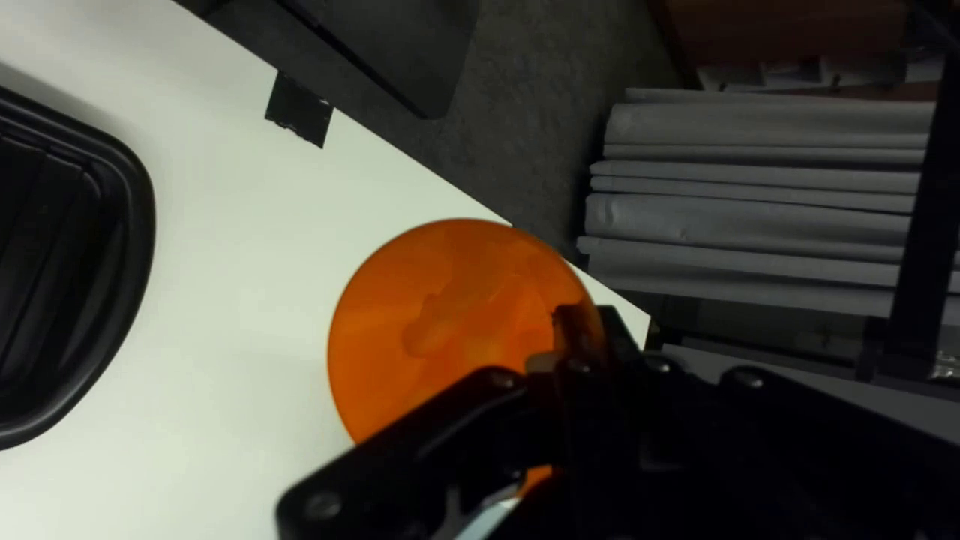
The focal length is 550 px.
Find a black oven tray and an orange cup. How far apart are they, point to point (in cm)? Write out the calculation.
Black oven tray: pixel (142, 202), depth ~ 28.6 cm
Orange cup: pixel (457, 293), depth ~ 18.3 cm
Gap in the image plane ~ 17.3 cm
Depth gap = 28.6 - 18.3 = 10.3 cm
Distance = sqrt(gap in the image plane**2 + depth gap**2) = sqrt(17.3**2 + 10.3**2) = 20.1 cm
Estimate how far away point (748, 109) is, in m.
2.215
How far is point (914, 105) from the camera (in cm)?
197.9
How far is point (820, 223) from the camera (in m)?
1.994
